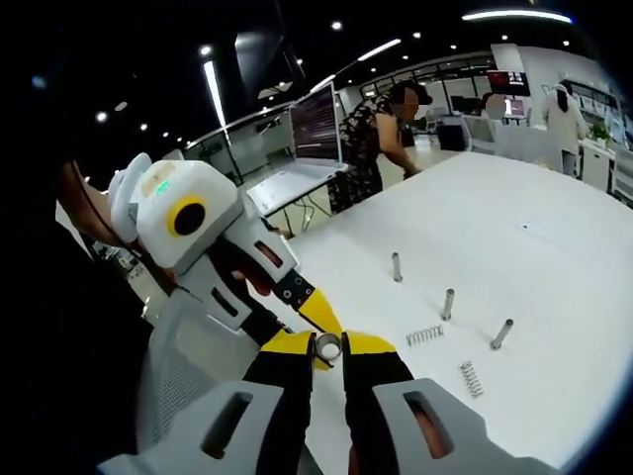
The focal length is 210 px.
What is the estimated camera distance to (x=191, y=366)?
19.7cm

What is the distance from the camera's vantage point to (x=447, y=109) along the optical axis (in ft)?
12.936

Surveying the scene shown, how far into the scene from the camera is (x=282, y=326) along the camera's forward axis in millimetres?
133

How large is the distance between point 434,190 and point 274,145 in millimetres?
5731

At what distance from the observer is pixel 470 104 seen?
321.4cm

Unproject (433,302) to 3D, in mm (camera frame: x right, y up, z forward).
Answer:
(171, -95, 286)

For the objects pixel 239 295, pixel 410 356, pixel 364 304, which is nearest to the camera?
pixel 239 295

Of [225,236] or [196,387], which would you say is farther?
[196,387]

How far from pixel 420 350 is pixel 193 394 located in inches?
11.78

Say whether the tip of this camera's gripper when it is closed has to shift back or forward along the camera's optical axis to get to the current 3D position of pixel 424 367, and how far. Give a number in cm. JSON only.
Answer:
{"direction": "forward", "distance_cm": 8.2}

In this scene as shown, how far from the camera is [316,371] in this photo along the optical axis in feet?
0.829

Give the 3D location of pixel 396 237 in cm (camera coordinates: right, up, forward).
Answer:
(16.4, 1.0, 46.1)

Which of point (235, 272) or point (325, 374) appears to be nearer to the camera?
point (235, 272)

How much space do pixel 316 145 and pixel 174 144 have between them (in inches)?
232.92

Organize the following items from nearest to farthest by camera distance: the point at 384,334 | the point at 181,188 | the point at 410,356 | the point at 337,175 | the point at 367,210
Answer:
the point at 181,188 < the point at 410,356 < the point at 384,334 < the point at 337,175 < the point at 367,210

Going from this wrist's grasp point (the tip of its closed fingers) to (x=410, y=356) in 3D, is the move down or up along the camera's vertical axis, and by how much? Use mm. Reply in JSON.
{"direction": "down", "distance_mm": 90}

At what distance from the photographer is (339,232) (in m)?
0.557

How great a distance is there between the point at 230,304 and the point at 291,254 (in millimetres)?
56

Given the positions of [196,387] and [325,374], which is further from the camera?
[325,374]

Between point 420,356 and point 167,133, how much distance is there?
6009mm

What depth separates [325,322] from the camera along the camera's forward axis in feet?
0.439

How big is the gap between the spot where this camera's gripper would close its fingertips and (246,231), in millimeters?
95

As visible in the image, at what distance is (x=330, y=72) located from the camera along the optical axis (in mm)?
4402

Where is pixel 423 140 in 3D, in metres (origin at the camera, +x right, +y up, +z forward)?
(2.515, 2.573, 4.433)

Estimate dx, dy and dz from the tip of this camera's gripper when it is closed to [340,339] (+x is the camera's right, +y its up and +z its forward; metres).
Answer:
(0.007, -0.005, 0.005)

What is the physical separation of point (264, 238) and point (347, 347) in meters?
0.094

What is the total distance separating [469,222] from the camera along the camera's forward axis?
0.410m
